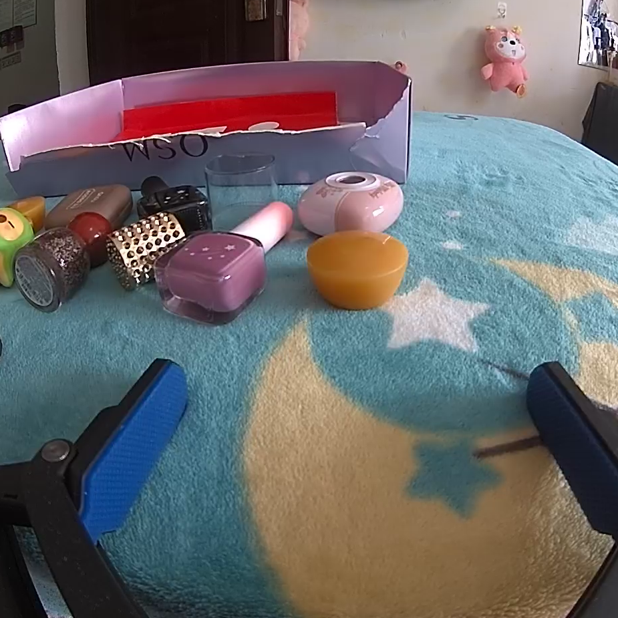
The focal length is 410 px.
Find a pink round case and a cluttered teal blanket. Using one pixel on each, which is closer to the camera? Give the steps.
Pink round case: pixel (347, 200), depth ≈ 18.3 cm
Cluttered teal blanket: pixel (354, 483), depth ≈ 8.6 cm
Depths: 8.6 < 18.3
Closer to the camera: cluttered teal blanket
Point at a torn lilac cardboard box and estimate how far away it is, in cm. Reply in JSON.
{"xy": [87, 118], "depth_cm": 34.3}
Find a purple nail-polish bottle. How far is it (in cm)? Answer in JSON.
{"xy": [209, 278], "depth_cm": 13.3}
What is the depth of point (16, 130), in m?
0.24
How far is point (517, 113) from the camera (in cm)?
135.7
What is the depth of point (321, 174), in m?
0.26
